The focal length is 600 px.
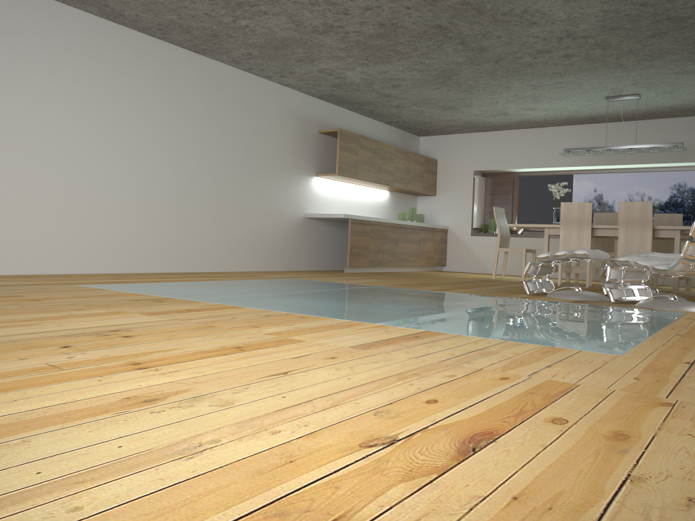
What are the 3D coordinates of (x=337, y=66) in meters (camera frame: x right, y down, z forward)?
(-0.11, -2.04, 7.00)

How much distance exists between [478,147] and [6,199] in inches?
299

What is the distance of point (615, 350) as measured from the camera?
7.93ft

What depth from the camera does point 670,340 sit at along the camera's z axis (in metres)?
2.80

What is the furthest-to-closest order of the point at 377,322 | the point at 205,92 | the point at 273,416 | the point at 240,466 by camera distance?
1. the point at 205,92
2. the point at 377,322
3. the point at 273,416
4. the point at 240,466

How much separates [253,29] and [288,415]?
5261mm

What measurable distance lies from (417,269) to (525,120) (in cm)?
293

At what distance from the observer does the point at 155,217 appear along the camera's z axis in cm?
633

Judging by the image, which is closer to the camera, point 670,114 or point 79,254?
point 79,254

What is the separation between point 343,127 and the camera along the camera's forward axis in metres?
9.11

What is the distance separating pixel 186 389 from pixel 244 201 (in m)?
6.05

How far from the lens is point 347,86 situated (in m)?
7.84

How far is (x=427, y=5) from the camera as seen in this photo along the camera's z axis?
5113 mm

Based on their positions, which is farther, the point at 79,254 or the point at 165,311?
the point at 79,254

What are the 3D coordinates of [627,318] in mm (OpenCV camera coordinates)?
(1727, 469, 3712)

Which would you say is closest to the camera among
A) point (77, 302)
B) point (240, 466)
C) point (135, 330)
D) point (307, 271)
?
point (240, 466)

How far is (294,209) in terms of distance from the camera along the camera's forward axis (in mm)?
8205

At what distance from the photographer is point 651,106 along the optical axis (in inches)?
322

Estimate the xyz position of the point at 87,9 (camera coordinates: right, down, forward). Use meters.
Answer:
(-2.40, -2.15, 5.54)

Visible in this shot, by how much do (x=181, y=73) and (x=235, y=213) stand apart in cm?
172

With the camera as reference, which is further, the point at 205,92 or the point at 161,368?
the point at 205,92

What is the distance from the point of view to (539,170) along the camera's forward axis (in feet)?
33.3

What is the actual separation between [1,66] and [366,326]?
13.6ft
